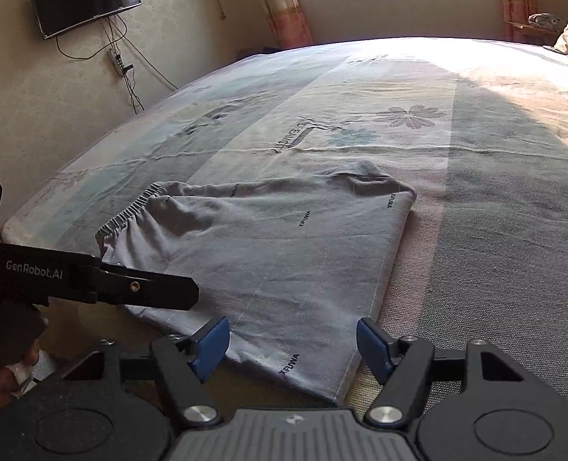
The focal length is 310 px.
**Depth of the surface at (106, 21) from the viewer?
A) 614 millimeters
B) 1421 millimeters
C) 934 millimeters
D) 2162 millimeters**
B

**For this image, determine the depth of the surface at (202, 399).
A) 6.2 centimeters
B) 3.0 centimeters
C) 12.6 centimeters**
A

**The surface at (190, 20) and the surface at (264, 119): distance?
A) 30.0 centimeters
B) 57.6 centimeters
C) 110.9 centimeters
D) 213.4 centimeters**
D

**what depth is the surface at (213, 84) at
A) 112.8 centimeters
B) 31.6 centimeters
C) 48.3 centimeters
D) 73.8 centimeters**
A

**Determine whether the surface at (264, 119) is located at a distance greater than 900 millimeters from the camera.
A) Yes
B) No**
B

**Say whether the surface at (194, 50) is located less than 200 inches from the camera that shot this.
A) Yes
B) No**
A

